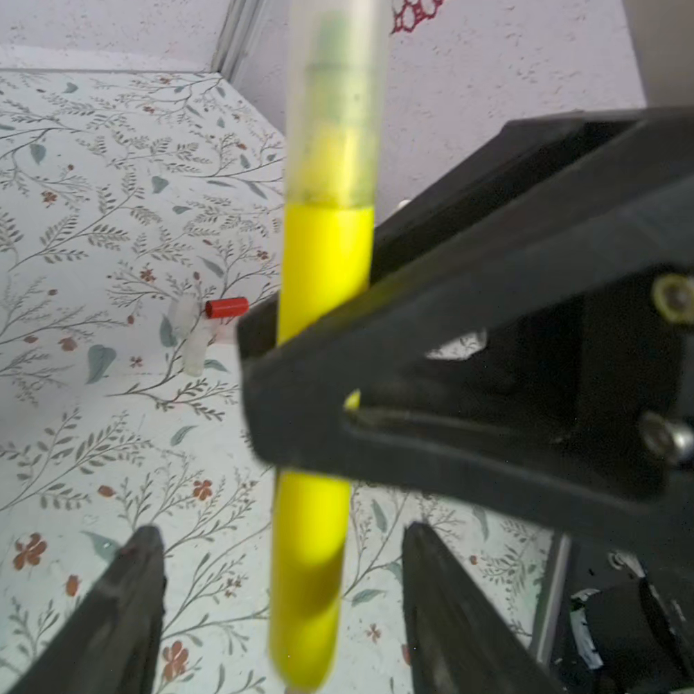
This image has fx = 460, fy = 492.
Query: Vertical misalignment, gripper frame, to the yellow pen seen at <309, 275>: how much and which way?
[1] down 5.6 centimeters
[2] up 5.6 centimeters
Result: 2
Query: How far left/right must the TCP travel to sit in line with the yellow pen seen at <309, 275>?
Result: right 0.4 centimeters
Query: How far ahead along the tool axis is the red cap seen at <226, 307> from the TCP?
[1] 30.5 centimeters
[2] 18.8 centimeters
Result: 1
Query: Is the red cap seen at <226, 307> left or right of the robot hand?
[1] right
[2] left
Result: 2
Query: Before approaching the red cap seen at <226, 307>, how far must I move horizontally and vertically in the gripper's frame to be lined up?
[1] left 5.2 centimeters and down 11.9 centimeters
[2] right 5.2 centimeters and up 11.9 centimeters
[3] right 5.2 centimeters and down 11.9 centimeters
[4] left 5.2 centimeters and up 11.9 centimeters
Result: 1
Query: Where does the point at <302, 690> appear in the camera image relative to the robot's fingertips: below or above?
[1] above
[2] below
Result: 2
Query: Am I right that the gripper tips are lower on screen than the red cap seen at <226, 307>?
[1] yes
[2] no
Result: 1
